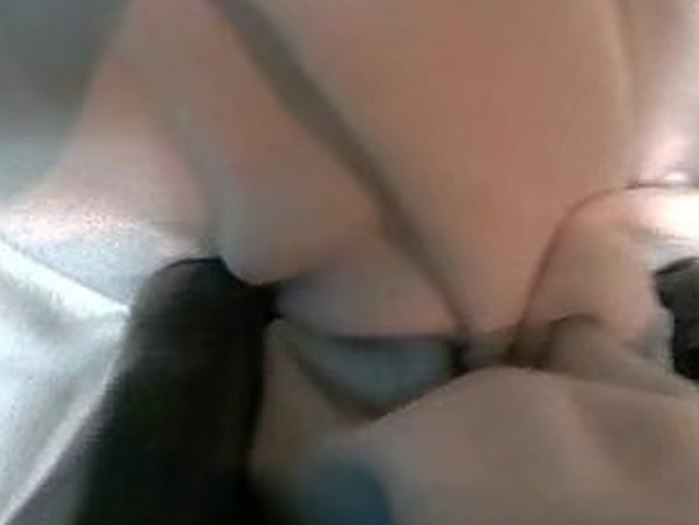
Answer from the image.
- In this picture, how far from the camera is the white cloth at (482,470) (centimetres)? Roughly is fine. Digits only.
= 6
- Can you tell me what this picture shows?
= It is a very blurry close-up of smooth, skin-toned shapes with a dark rounded object at the lower left and a pale, whitish surface along the left side.
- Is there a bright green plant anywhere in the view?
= No, there is no bright green plant in view.
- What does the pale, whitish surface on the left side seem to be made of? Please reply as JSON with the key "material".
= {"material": "fabric"}
